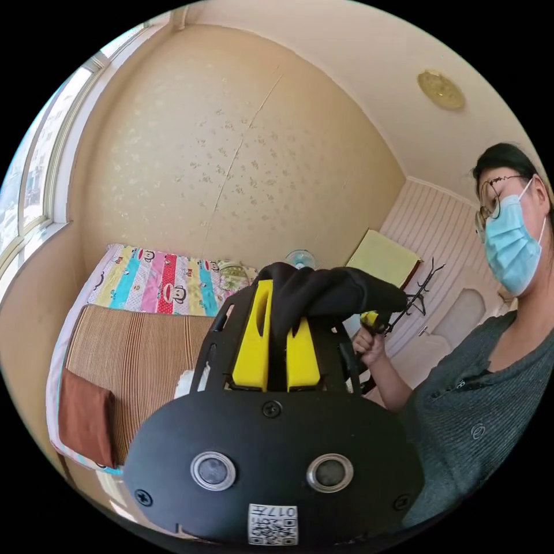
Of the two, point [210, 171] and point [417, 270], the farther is point [417, 270].
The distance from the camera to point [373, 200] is 196 centimeters.
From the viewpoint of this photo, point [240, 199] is 144 centimeters away.
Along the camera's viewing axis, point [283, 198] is 158 centimeters out.
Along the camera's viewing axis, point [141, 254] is 116 centimeters out.
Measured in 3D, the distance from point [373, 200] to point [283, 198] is 141 centimeters.
